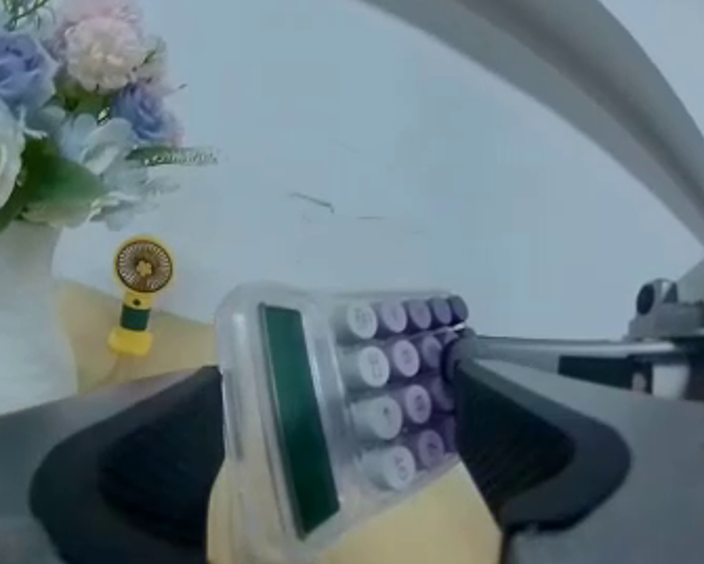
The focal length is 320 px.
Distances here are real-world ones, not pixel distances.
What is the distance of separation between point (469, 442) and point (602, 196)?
86.4 centimetres

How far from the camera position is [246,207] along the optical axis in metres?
0.452

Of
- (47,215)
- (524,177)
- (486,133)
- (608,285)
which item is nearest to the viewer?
(47,215)

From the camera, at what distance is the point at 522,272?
64.7 cm

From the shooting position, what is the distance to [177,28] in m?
0.321

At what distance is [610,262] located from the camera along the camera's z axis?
2.468ft

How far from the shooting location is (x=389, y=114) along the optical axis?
0.458 meters

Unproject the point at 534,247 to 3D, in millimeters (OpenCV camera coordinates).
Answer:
(395, -60, 637)

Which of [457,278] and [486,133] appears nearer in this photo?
[486,133]

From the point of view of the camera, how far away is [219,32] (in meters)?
0.341

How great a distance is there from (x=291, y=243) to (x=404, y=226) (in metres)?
0.194

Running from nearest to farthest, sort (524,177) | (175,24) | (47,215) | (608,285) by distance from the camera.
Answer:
(47,215), (175,24), (524,177), (608,285)

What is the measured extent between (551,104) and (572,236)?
312mm

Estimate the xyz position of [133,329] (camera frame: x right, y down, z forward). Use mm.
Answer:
(-279, 73, 367)

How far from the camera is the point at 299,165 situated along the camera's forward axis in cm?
45.0

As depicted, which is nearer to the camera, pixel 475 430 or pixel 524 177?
pixel 475 430

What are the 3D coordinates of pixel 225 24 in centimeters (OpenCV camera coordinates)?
(-18.6, -36.7, 33.9)

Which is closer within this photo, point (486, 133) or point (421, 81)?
point (421, 81)

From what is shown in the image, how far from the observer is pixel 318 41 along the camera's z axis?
1.261 feet

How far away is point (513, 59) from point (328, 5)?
377 millimetres

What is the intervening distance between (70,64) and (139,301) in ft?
1.042

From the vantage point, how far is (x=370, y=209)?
1.662ft

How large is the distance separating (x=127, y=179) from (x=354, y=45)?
427 mm
